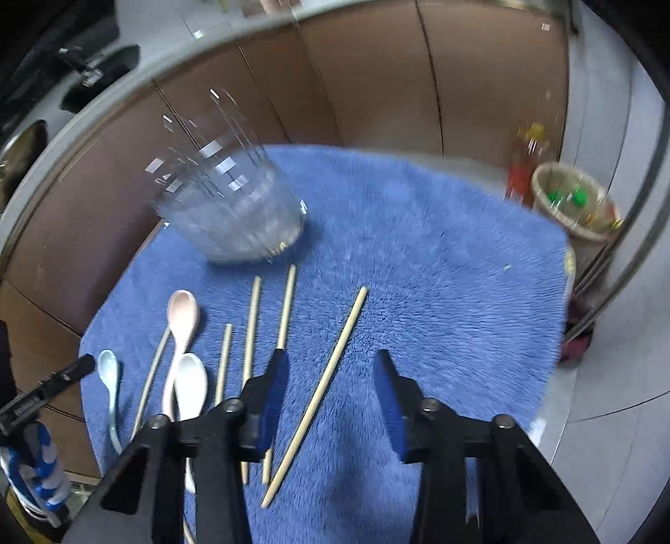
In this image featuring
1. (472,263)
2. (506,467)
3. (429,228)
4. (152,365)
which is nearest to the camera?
(506,467)

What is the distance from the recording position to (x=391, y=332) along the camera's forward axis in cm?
18.3

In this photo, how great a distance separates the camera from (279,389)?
9.7 centimetres

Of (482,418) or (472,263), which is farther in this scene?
(472,263)

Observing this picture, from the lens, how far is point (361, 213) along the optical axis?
0.823 feet

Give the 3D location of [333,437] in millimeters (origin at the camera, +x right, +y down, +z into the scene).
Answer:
(1, 100, 157)

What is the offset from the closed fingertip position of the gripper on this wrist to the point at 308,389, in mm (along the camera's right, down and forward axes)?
(-18, 35, 51)

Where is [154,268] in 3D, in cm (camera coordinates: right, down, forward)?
(-28.0, -3.6, 33.8)

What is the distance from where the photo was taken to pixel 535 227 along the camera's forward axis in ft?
0.594

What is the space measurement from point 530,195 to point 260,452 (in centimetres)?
83.3

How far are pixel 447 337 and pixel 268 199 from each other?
188 mm

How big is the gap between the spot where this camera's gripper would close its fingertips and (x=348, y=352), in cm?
5.8

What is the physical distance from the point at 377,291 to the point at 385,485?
0.145 m

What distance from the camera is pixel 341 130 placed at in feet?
3.234

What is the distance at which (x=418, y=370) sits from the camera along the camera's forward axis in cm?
16.2

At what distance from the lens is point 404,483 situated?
12.6 cm

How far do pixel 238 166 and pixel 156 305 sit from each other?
0.740 feet

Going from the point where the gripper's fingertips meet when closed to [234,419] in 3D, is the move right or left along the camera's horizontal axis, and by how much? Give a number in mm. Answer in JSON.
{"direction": "left", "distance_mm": 31}

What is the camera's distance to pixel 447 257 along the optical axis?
19.7 centimetres

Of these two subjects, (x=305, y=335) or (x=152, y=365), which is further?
(x=152, y=365)

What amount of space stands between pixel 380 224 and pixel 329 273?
6.8cm

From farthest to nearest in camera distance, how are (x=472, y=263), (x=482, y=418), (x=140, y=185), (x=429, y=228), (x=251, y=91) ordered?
(x=251, y=91)
(x=140, y=185)
(x=429, y=228)
(x=472, y=263)
(x=482, y=418)

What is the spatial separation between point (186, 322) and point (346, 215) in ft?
0.658

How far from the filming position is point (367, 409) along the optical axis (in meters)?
0.160

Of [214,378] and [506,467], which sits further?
[214,378]

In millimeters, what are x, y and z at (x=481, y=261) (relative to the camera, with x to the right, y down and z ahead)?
(123, -25, 186)

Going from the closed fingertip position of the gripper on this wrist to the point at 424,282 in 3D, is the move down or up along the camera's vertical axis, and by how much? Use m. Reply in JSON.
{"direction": "up", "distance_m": 0.044}
